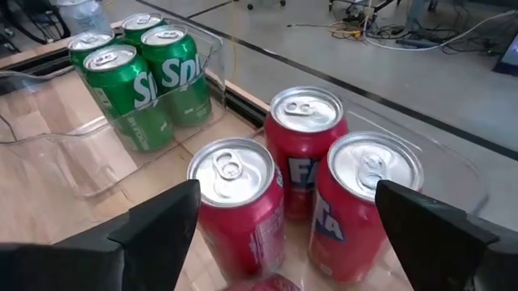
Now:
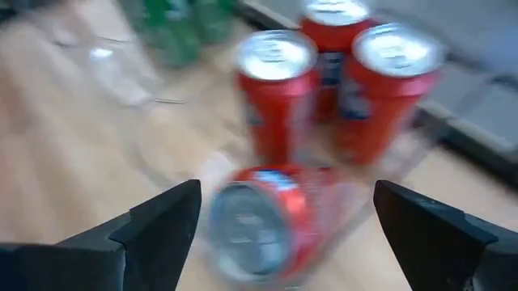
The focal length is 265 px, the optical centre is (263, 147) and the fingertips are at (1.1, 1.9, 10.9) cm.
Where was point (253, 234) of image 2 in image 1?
out of view
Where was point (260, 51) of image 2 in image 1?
[215, 165]
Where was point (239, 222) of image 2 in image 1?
out of view
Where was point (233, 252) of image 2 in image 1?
out of view
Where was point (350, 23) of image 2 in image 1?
[322, 128]
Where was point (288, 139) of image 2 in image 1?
[257, 260]
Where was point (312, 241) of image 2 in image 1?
out of view
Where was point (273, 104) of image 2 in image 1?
[236, 231]
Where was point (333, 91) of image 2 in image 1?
[309, 195]
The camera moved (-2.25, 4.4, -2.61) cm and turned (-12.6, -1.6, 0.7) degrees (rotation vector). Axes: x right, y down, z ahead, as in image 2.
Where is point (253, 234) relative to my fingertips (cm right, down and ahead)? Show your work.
Match in image 1: out of view, so can't triangulate
Depth ≈ 13.8 cm
Right of the camera = (x − centre x) × depth ÷ focal length = (253 − 263) × 13.8 ÷ 265 = -0.5 cm
Down from the camera = (y − centre y) × depth ÷ focal length = (234 − 147) × 13.8 ÷ 265 = 4.5 cm
Offset = (right, down, depth) − fingertips = (-0.5, 4.5, 13.8) − (1.1, 1.9, 10.9) = (-1.6, 2.6, 2.9) cm
Between the fingers? no
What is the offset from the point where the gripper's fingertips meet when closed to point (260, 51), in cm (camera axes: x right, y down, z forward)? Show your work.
Match in image 1: (215, 165)
Lens distortion: small
Without the rotation = (215, 165) rotated by (12.6, 1.6, -0.7) degrees = (222, 107)
Disparity in y = 107 − 51 = 56 px
Pixels from centre = 107 − 147 = -40 px
Depth = (focal length × move down − pixels from centre × move ahead) ÷ disparity = (265 × 4.4 − (-40) × (-2.61)) ÷ 56 = (1166 − 104.4) ÷ 56 = 1061.6 ÷ 56 = 19.0 cm
Right of the camera = (x − centre x) × depth ÷ focal length = (260 − 263) × 19.0 ÷ 265 = -0.2 cm
Down from the camera = (y − centre y) × depth ÷ focal length = (51 − 147) × 19.0 ÷ 265 = -6.9 cm
Offset = (right, down, depth) − fingertips = (-0.2, -6.9, 19.0) − (1.1, 1.9, 10.9) = (-1.3, -8.8, 8.1) cm
Between the fingers? no
